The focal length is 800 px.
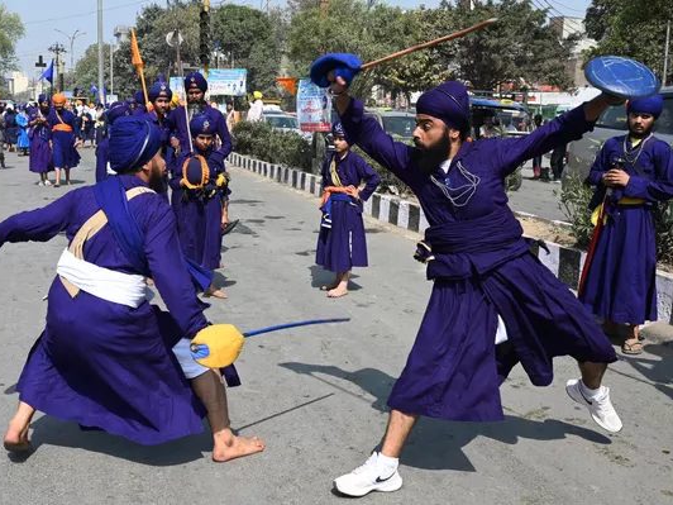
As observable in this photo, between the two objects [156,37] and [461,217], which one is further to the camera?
[156,37]

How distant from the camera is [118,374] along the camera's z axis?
137 inches

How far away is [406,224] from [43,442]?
7.98m

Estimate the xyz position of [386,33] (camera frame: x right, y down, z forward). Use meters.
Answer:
(1.69, -7.39, 27.13)

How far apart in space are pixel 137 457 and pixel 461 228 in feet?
6.18

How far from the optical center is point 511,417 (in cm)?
451

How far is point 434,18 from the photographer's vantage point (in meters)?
40.0

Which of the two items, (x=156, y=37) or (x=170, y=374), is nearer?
(x=170, y=374)

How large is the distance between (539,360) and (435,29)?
37.4m

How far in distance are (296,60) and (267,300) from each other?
30.0 metres

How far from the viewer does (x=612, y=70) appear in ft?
12.0

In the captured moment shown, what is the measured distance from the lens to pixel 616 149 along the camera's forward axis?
578cm

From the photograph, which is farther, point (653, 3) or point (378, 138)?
point (653, 3)

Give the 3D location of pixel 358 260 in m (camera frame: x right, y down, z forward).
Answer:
(0.21, 0.07, 7.62)

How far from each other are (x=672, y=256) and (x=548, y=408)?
3555 millimetres

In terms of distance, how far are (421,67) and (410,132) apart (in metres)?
20.9

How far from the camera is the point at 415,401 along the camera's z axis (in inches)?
137

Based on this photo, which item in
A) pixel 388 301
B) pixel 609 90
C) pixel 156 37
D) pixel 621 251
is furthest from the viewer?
pixel 156 37

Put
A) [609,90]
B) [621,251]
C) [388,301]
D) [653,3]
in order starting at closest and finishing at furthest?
[609,90] → [621,251] → [388,301] → [653,3]

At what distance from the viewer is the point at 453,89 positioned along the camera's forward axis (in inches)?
142

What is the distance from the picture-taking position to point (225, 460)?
12.4 ft

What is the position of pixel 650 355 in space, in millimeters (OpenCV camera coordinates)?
(2279, 743, 5850)

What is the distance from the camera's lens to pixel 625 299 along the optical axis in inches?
224
